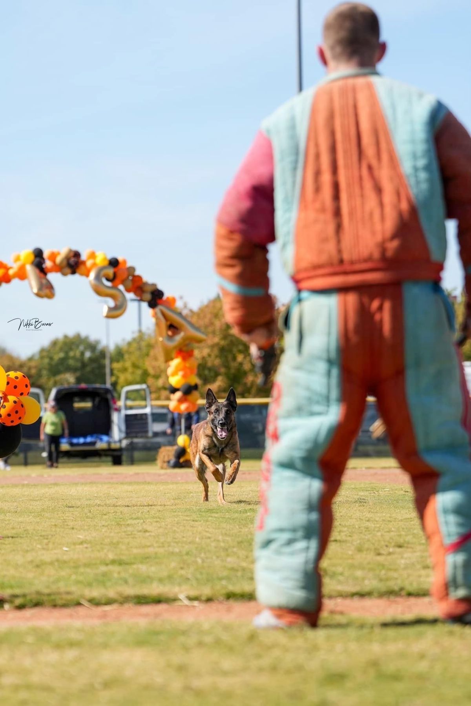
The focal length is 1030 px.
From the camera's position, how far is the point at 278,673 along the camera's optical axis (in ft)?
10.3

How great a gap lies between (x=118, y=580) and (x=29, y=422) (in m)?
5.12

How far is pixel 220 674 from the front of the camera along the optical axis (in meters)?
3.13

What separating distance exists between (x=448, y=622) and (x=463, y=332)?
1198mm

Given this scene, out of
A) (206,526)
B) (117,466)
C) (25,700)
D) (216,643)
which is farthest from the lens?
(117,466)

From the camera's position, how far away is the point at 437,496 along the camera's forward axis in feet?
13.0

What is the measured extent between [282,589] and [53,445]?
24375 mm

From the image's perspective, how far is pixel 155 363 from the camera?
6050cm

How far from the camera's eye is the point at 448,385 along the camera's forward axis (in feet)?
13.0

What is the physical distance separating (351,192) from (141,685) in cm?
198

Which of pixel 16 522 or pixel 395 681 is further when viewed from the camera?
pixel 16 522

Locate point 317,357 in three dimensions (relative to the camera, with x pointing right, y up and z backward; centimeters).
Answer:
(32, -2, -395)

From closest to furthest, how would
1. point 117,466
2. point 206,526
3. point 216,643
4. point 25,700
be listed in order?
point 25,700 < point 216,643 < point 206,526 < point 117,466

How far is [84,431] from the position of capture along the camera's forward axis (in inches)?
1270

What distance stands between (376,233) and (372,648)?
152cm

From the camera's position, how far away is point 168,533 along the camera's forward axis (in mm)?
8320

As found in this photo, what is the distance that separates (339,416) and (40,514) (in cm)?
737

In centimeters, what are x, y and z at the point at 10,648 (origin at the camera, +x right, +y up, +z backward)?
(-81, -107, -371)

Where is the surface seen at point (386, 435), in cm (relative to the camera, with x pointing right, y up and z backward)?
(62, -34, -425)

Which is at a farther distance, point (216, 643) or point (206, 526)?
point (206, 526)

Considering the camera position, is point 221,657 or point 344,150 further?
point 344,150

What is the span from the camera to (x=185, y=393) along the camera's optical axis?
75.5 feet

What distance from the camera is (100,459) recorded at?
3453 cm
